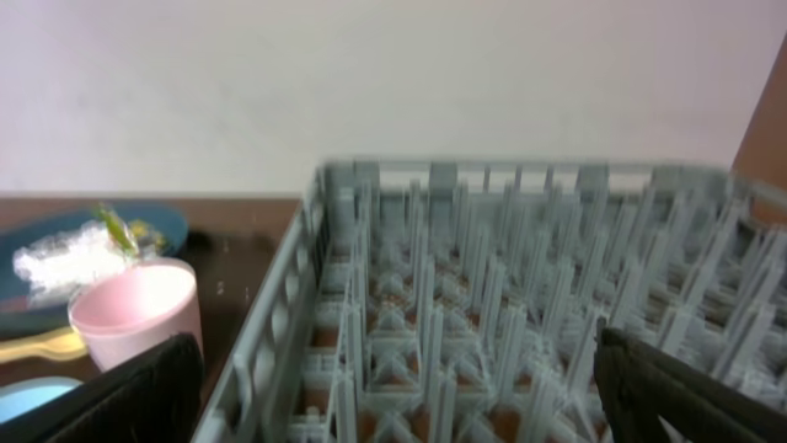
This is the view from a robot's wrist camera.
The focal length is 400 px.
Under 4 inches from my fingertips to the light blue bowl at x=26, y=394? Return a boolean.

False

What's the forward offset of the dark blue plate at x=22, y=321 from the fingertips along the tool axis (inches)?

Approx. 7.0 inches

Q: lateral offset of the dark blue plate at x=22, y=321 from the end effector's fingertips. Report lengths in inches.

Left 11.5 inches

